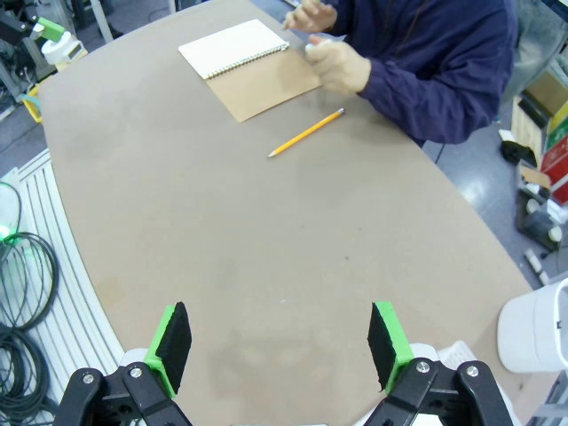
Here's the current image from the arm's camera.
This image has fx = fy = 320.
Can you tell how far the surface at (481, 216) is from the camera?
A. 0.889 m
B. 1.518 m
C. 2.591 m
B
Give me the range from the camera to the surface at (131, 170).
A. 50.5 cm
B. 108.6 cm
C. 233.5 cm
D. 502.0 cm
A
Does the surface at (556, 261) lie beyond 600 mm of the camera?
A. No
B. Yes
B
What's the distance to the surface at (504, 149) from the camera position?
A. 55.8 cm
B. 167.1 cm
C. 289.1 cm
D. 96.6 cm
B
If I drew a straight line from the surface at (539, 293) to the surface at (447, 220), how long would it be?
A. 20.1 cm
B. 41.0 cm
A
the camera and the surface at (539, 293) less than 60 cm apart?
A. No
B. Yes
B
